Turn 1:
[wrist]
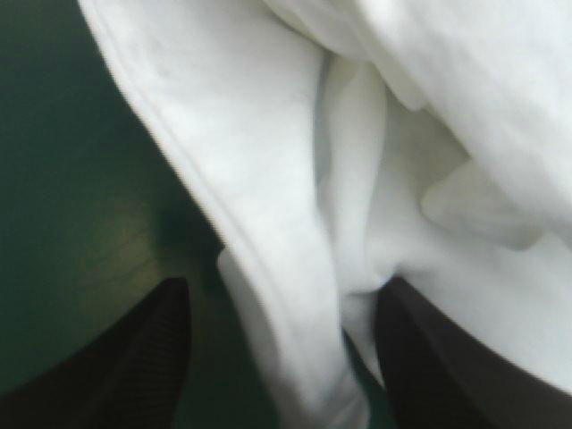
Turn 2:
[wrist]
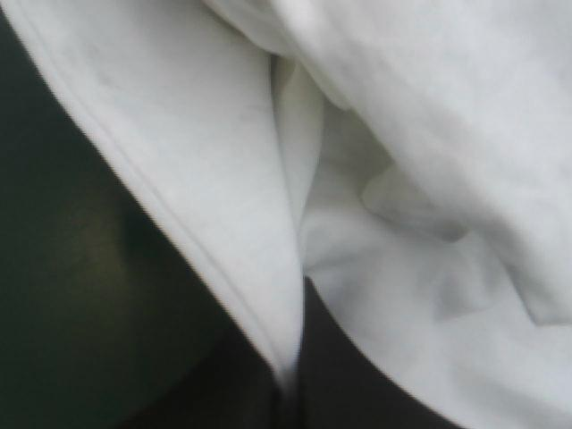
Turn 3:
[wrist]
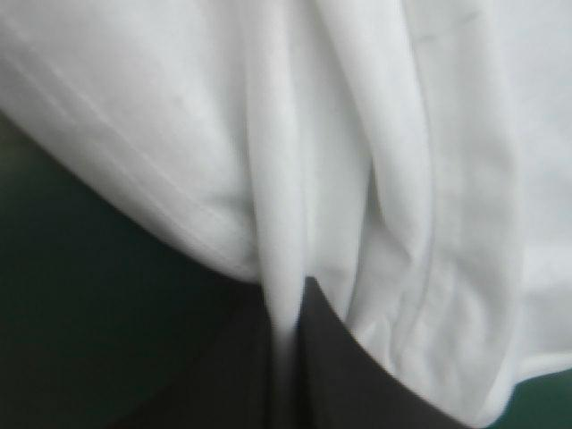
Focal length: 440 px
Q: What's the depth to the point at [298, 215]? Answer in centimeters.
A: about 10.8 cm
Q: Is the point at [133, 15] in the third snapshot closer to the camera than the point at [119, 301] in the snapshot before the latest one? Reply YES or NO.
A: YES
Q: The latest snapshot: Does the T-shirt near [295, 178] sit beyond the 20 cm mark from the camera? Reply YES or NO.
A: NO
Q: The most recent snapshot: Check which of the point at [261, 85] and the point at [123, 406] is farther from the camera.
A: the point at [123, 406]
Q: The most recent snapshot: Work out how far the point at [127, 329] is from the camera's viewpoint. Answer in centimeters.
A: about 11.6 cm
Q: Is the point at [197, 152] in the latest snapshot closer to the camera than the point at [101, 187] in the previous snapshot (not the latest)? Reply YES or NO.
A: YES
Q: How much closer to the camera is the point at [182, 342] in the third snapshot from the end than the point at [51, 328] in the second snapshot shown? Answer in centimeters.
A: 2.8 cm
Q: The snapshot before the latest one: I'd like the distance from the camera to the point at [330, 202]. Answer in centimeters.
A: about 13.0 cm
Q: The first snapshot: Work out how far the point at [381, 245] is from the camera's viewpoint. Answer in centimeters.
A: about 12.5 cm
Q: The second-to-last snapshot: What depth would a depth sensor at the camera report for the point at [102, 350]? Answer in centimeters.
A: about 14.0 cm
